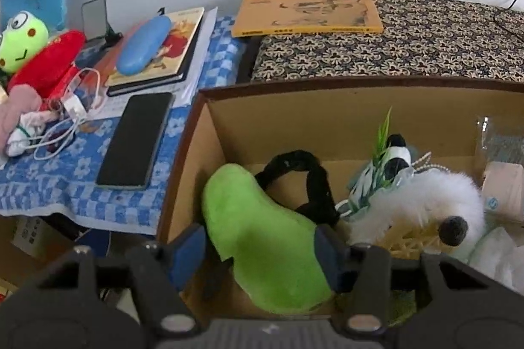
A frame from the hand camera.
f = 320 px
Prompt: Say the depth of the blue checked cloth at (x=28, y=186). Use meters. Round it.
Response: 0.38

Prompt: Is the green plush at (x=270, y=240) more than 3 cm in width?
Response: yes

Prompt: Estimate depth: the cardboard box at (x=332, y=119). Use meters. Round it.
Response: 0.29

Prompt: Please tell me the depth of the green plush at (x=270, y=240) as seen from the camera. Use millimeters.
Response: 213

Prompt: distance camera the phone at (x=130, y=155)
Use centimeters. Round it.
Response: 38

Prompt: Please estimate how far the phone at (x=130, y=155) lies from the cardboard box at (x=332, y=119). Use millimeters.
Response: 258

